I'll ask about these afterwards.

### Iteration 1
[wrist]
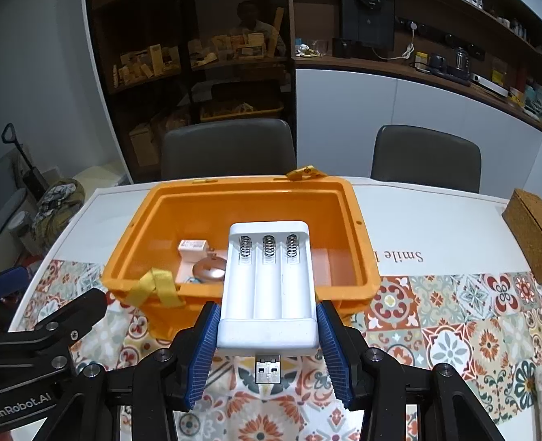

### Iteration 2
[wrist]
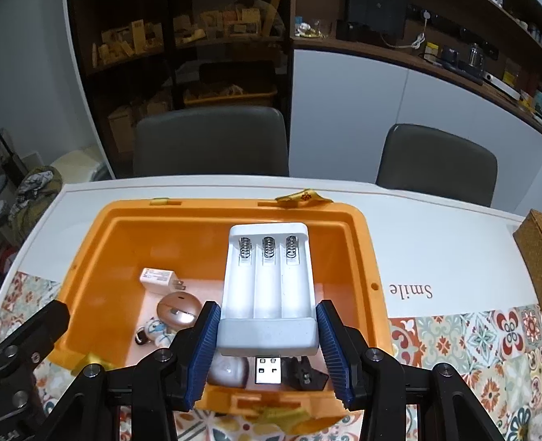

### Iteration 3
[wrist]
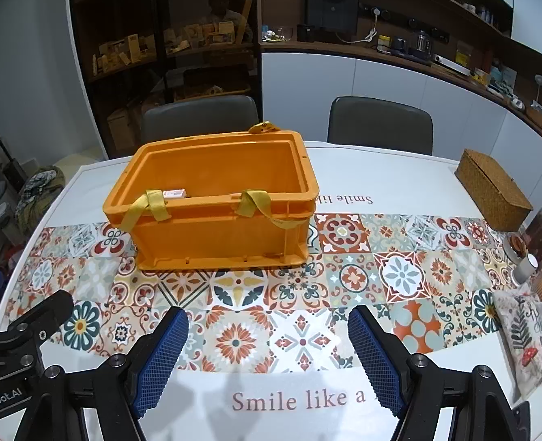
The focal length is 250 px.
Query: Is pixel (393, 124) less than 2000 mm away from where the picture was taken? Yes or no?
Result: Yes.
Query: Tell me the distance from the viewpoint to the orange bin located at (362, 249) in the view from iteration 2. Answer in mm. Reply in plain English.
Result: 214 mm.
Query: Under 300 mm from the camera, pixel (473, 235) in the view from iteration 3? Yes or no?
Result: No.
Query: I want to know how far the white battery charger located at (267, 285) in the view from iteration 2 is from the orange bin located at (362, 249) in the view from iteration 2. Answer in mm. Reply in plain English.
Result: Straight line: 122 mm.
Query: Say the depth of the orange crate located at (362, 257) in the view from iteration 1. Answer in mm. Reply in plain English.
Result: Estimated at 241 mm.
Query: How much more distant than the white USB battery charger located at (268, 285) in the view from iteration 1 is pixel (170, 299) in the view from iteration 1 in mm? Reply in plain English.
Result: I'd say 91 mm.
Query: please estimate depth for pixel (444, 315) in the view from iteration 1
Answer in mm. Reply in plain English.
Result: Pixel (444, 315) in the view from iteration 1 sits about 317 mm away.
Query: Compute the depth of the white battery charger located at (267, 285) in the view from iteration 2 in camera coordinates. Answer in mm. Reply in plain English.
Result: Around 126 mm.
